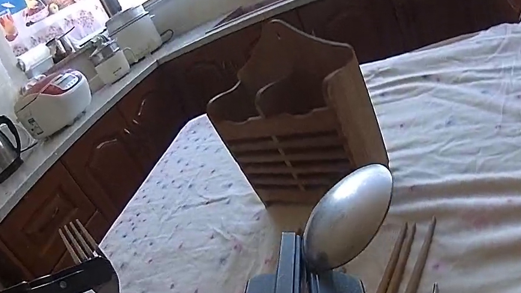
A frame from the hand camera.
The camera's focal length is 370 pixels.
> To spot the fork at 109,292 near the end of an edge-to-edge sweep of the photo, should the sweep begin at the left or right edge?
right
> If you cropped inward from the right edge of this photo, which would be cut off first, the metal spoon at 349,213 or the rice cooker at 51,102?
the metal spoon
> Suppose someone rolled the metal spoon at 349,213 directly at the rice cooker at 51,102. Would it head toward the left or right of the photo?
left
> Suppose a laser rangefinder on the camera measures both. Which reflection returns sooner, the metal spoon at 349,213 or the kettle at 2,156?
the metal spoon
